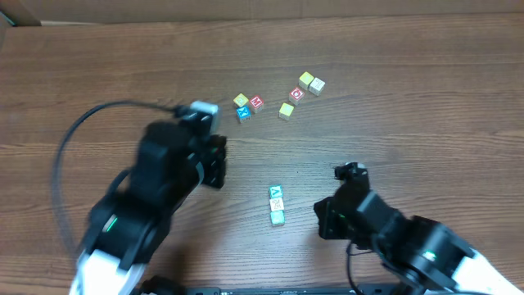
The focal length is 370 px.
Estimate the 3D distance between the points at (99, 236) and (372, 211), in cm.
33.7
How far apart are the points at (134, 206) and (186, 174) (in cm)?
10.2
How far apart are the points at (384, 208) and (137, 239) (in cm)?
31.6
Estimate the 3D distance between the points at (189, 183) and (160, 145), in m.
0.107
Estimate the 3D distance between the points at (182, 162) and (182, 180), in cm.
4.9
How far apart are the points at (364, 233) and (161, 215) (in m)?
0.278
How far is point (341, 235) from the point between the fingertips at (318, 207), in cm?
10.4
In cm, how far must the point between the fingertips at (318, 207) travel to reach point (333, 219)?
10.4
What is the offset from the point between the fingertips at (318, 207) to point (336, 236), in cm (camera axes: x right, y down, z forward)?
1.7, 3.2, -9.8
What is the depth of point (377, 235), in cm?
50.0
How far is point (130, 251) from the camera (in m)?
0.419
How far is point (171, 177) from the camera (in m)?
0.478
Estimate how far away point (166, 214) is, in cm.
46.0
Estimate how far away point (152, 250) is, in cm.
46.5
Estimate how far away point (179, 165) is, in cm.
47.5
